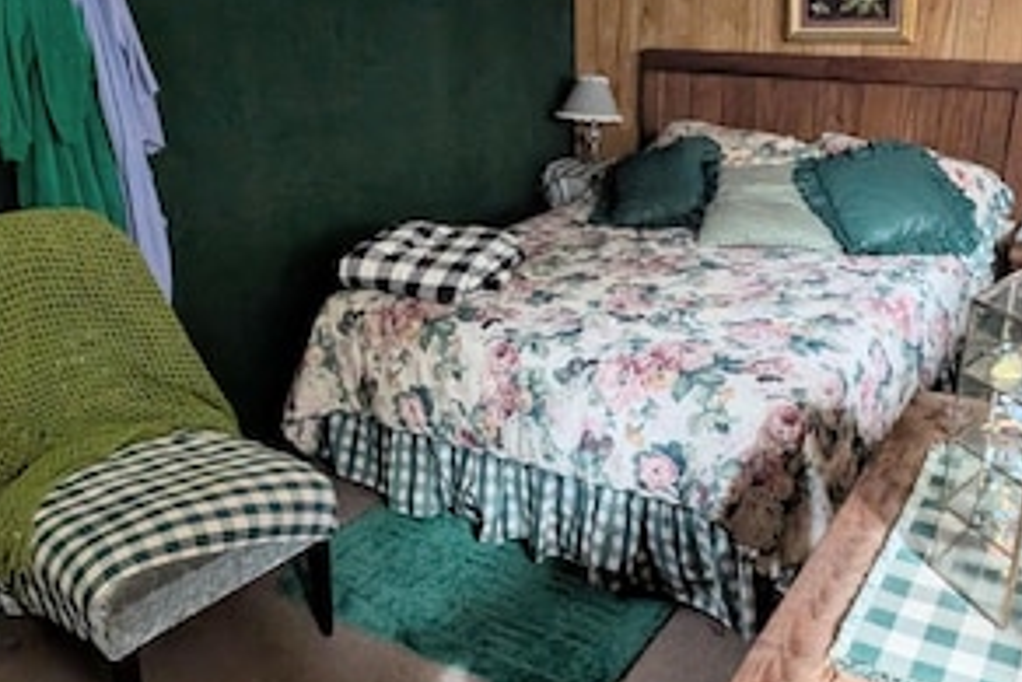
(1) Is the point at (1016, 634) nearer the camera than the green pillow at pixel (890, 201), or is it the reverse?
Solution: point at (1016, 634)
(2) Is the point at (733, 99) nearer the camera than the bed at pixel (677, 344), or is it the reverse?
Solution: bed at pixel (677, 344)
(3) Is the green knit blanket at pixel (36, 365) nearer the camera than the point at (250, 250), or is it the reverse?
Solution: green knit blanket at pixel (36, 365)
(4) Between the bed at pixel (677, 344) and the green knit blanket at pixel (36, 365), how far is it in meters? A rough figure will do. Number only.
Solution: 1.3
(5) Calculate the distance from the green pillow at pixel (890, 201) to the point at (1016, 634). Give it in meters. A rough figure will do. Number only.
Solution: 2.0
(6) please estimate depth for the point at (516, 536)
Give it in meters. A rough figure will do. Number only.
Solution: 2.6
